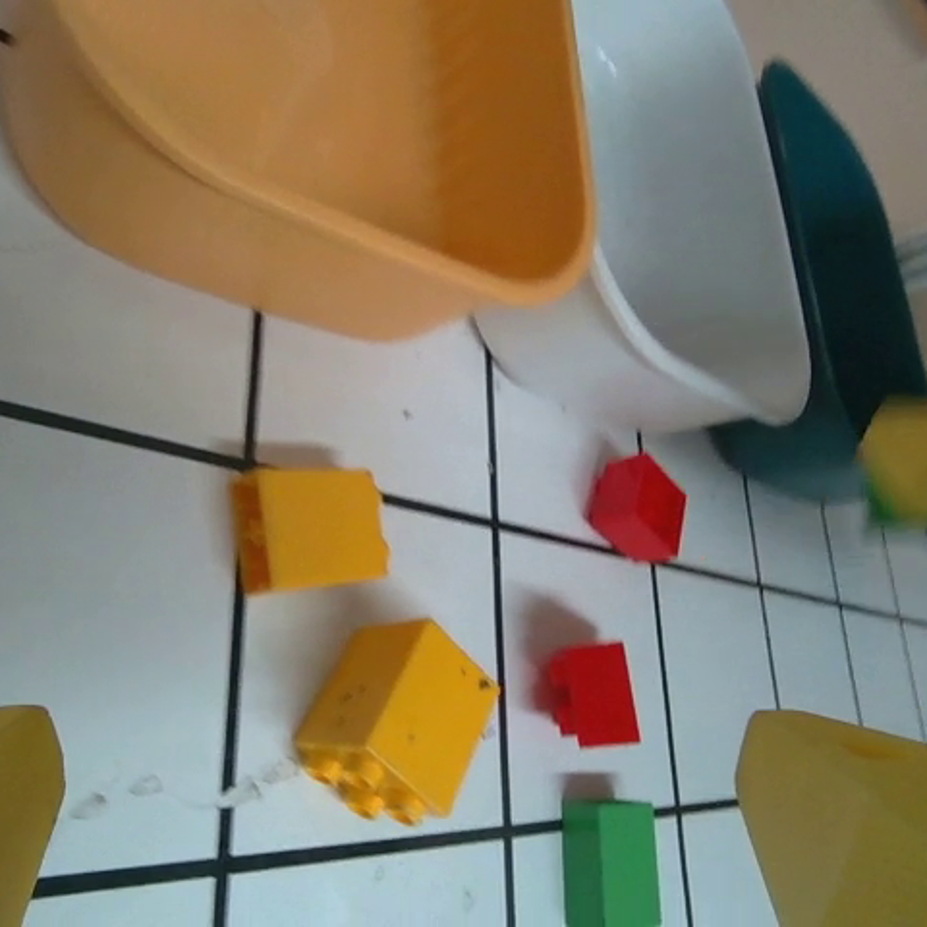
vertically in the picture, does the tilted yellow brick seen at (396, 721) go down or up to reach the flat yellow brick seen at (311, 528)?
up
Is the flat yellow brick seen at (311, 528) thinner than 30 millimetres in width? Reply YES or NO.
NO
Which horizontal direction must the flat yellow brick seen at (311, 528) itself travel to be centred in the picture?
right
